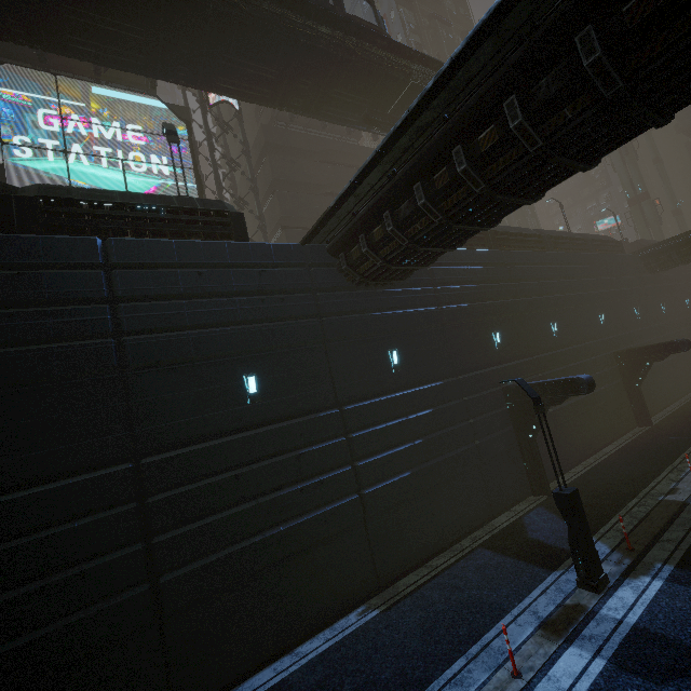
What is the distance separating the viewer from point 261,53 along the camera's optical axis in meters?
16.8

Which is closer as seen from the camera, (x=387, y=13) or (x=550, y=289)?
(x=550, y=289)

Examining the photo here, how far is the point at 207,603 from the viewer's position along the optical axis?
8.77m

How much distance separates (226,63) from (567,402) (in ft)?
80.8

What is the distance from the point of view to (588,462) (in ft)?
58.6

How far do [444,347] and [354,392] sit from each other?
514 centimetres

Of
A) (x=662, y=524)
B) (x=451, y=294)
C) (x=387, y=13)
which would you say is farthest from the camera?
(x=387, y=13)

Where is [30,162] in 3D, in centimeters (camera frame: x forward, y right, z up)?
(1773, -1615, 939)

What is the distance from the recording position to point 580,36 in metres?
5.60

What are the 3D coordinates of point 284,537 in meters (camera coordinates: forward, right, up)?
(9.84, -1.74, -5.46)

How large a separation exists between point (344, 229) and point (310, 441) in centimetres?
705

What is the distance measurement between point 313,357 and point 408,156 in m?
6.67

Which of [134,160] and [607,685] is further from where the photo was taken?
[134,160]

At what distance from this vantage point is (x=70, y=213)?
955 centimetres

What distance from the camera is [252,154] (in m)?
28.1

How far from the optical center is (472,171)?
25.3 feet

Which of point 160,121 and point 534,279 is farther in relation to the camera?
point 160,121

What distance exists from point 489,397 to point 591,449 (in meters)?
8.61

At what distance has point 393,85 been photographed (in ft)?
66.9

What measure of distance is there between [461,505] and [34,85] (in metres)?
29.9

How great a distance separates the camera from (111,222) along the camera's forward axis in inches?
391

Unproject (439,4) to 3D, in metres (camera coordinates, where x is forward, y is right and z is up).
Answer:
(44.97, 12.30, 44.34)

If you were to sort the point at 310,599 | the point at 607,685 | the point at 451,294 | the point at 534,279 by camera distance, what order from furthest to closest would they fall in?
1. the point at 534,279
2. the point at 451,294
3. the point at 310,599
4. the point at 607,685
